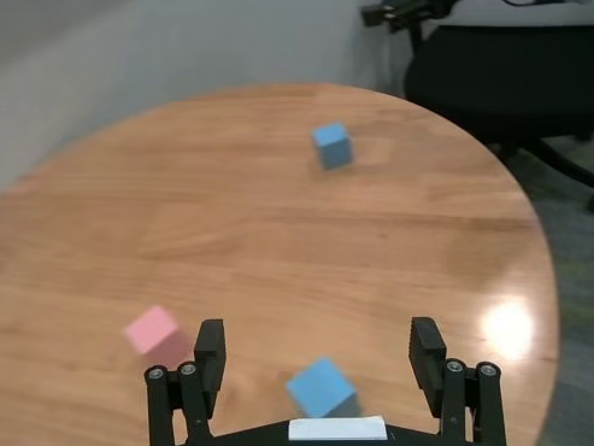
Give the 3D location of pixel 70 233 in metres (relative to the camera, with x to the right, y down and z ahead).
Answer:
(-0.230, 0.010, 0.475)

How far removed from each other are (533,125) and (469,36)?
39.9cm

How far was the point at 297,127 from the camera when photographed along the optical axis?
532 mm

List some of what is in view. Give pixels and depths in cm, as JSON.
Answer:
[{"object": "black office chair", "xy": [521, 77], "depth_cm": 108.6}]

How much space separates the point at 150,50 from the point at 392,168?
17.71 inches

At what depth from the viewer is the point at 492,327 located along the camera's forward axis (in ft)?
1.036

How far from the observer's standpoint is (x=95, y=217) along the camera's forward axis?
48.5 centimetres

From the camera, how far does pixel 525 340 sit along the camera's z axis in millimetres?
305

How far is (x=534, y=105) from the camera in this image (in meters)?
1.003

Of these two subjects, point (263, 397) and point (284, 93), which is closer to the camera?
point (263, 397)

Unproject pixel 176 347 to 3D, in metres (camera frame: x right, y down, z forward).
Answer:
(-0.085, 0.087, 0.334)

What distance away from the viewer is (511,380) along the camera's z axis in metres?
0.288

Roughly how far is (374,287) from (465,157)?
6.71 inches

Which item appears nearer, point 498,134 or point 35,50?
point 35,50

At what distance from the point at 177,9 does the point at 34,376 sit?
579 mm

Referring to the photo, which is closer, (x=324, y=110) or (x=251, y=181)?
(x=251, y=181)

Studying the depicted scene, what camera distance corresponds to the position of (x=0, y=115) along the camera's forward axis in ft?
1.768

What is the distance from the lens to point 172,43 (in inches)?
28.75
